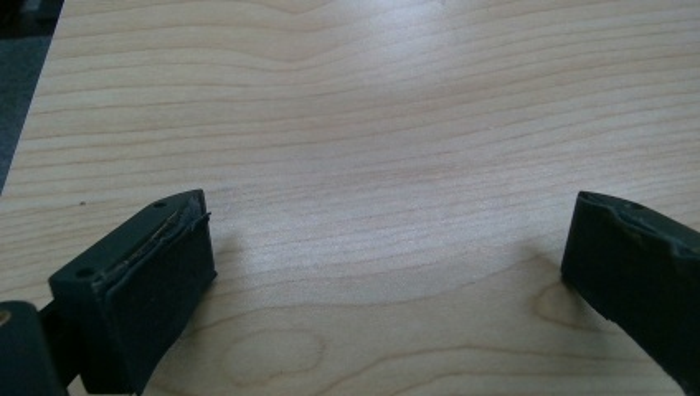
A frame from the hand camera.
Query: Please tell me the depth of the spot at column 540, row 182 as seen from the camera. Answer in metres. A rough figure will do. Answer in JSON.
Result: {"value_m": 0.11}
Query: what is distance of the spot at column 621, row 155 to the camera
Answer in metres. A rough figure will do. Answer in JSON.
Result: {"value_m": 0.11}
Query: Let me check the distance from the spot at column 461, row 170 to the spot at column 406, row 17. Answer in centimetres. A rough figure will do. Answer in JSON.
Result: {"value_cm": 7}
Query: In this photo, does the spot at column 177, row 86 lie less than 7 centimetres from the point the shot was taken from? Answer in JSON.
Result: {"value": false}
